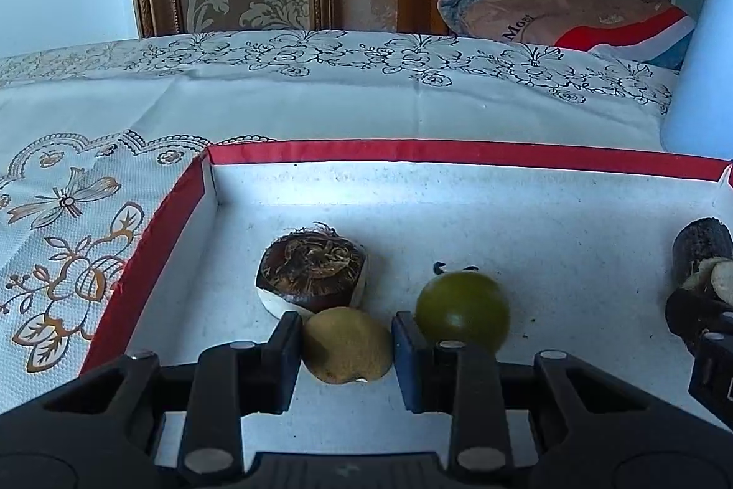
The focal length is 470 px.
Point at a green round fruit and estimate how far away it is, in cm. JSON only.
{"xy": [466, 307], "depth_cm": 14.9}
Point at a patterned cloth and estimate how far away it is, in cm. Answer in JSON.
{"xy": [7, 194], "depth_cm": 25.4}
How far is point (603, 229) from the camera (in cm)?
21.6
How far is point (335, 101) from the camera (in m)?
0.344
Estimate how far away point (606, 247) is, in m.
0.207
